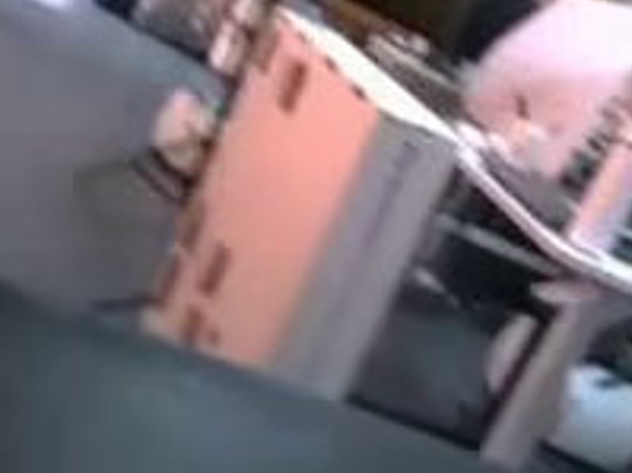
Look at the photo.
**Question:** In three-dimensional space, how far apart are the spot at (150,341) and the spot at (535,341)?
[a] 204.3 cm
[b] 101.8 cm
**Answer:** a

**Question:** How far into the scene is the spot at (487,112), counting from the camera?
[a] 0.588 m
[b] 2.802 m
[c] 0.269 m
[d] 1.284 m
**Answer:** b

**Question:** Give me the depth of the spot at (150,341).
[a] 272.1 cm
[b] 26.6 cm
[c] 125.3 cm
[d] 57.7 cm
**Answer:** d

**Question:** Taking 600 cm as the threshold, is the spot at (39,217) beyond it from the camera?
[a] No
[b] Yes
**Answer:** a

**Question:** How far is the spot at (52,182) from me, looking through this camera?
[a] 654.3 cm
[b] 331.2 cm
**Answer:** b

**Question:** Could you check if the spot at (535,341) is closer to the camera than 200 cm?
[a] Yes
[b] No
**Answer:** b

